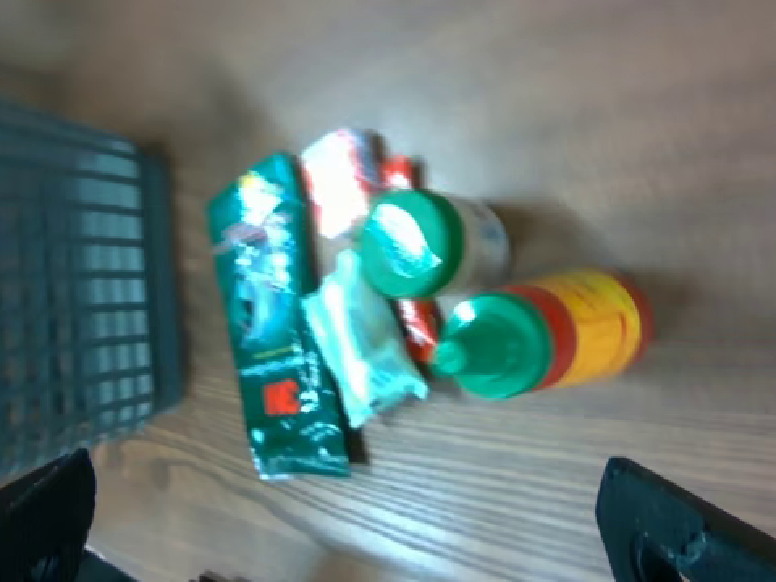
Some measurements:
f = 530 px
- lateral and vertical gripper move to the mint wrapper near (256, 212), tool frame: Left 9 centimeters / down 7 centimeters
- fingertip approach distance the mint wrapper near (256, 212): 41 centimeters
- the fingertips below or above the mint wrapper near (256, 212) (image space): Below
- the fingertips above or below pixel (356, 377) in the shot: Below
